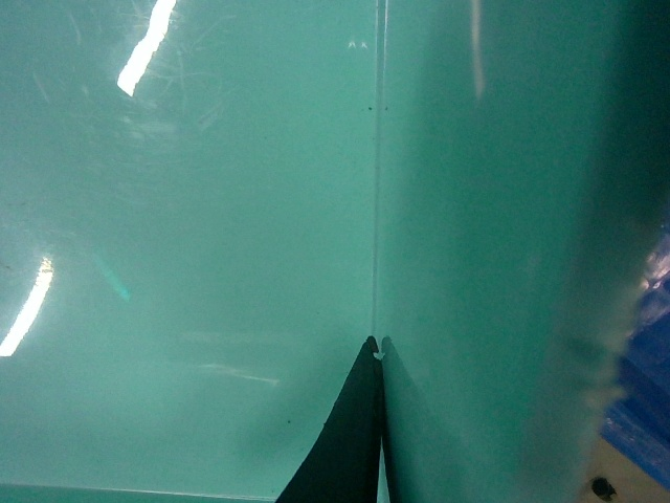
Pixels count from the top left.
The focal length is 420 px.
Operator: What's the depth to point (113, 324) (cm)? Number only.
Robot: 13.2
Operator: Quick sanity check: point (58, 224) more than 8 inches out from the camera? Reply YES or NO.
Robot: NO
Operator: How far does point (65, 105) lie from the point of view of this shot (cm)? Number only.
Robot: 11.0
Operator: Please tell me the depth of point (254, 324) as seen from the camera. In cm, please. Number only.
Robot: 12.9
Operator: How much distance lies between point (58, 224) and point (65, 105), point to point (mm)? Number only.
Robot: 34
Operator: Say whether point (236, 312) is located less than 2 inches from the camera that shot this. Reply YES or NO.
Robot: NO
